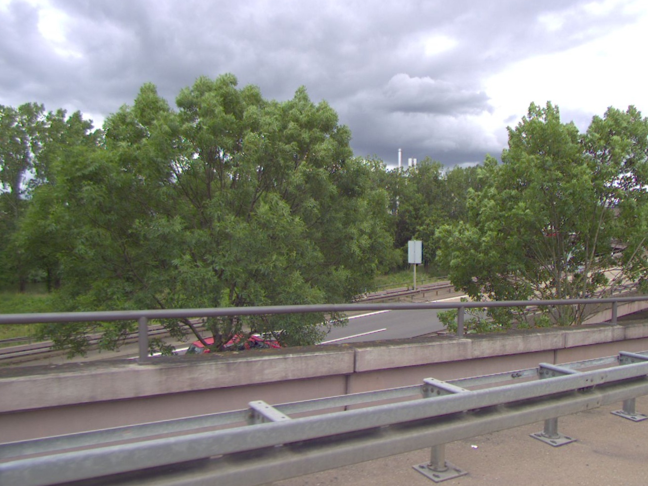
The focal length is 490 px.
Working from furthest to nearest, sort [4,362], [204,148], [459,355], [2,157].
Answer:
[2,157] > [4,362] > [204,148] > [459,355]

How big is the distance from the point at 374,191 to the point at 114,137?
5.59m

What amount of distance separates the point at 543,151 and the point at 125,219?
9724 millimetres

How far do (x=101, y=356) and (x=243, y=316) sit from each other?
15.8m

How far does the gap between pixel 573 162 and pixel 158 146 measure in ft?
30.9

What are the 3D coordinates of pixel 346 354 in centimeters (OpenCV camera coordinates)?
(83, 390, 1777)

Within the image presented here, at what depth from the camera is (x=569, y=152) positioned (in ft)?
40.5

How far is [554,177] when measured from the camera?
1346cm

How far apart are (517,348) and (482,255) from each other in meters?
7.88

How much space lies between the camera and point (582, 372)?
6.12 metres

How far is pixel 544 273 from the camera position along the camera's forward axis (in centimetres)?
1562

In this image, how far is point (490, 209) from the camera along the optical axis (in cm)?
1230

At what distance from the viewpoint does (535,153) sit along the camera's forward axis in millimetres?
11992

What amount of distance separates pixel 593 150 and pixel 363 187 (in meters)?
6.74

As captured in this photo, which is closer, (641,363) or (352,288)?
(641,363)

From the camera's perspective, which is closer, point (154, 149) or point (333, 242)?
point (154, 149)

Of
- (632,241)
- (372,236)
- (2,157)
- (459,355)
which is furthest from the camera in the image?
(2,157)

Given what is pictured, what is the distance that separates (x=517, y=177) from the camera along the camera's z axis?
505 inches

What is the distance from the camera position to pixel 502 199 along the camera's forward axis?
43.7 feet

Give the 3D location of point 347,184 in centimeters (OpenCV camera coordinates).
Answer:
(48, -117, 1027)

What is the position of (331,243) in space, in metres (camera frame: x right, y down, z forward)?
(0.17, 0.01, 11.31)

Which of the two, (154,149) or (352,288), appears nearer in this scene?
(154,149)

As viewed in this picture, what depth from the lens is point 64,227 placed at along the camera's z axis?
946cm
